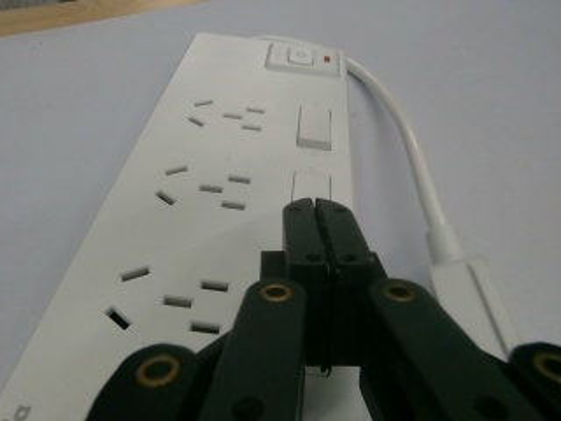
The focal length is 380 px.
What's the depth to the surface at (142,283)?
Answer:
Around 4.3 in
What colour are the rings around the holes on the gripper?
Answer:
Brass or gold
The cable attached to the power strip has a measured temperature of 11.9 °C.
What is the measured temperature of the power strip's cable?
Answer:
11.9 °C
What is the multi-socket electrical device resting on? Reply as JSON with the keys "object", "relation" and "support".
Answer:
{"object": "power strip", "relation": "on", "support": "pale flat surface"}
Could you check which is nearer to the camera, the white power strip seen at (191,200) or the surface at (44,49)?
Answer:
The white power strip seen at (191,200)
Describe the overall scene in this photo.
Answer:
A white power strip with several sockets and switches lies on a pale, plain surface, with its cable running along the right side to a white plug. A dark gripper with closed jaws reaches in from the bottom of the view. A strip of wood-coloured material is visible at the top left.
